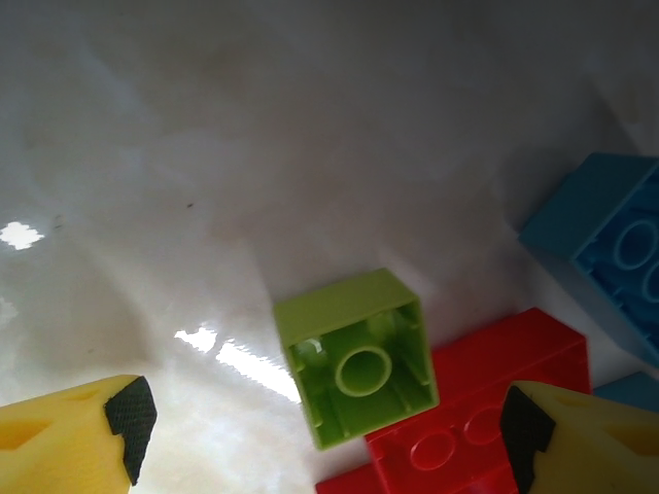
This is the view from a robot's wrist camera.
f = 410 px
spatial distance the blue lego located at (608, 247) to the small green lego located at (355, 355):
6.9cm
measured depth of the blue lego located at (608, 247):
10.0cm
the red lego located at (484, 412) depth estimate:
11.0cm
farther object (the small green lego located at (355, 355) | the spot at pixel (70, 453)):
the small green lego located at (355, 355)
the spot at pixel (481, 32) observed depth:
9.8cm
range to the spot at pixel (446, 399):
10.2cm
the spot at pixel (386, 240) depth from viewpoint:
10.8cm
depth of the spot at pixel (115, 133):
8.6cm
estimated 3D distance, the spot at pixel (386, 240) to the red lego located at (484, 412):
5.4cm
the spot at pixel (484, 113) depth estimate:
10.4cm
